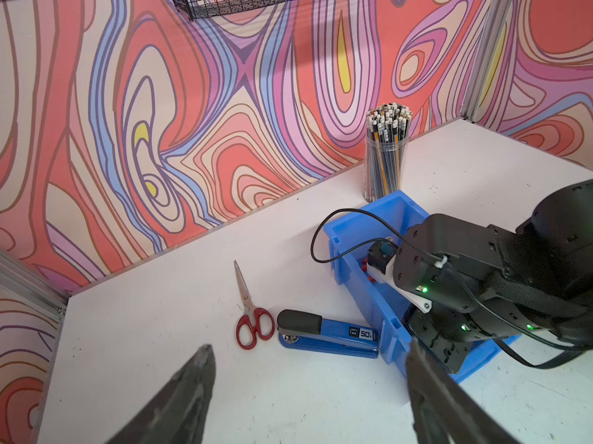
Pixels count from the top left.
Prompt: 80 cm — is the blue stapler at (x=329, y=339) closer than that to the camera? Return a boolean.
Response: true

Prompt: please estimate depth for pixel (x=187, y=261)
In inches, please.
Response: 21.6 in

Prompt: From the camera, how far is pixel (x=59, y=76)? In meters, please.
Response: 0.378 m

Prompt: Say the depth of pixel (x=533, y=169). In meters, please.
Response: 0.553 m

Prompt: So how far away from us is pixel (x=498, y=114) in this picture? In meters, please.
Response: 0.716 m

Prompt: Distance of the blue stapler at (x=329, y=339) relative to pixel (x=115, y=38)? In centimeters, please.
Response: 52.2 cm

